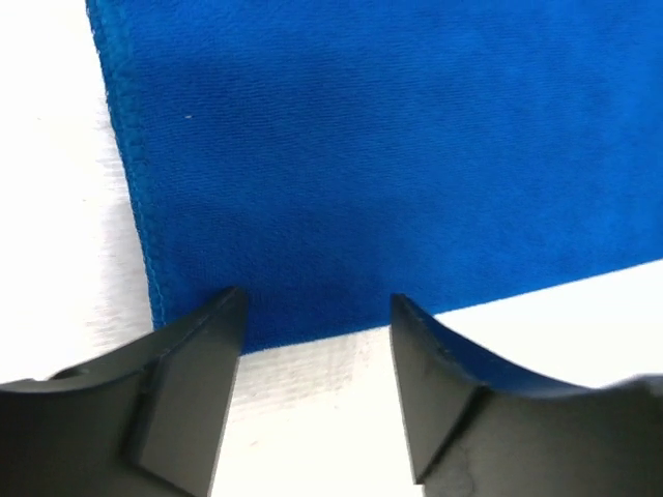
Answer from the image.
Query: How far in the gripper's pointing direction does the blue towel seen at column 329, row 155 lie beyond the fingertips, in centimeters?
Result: Looks like 3.7 centimeters.
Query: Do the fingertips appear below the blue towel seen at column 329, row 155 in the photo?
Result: Yes.
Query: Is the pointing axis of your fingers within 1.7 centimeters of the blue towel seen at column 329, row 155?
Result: No
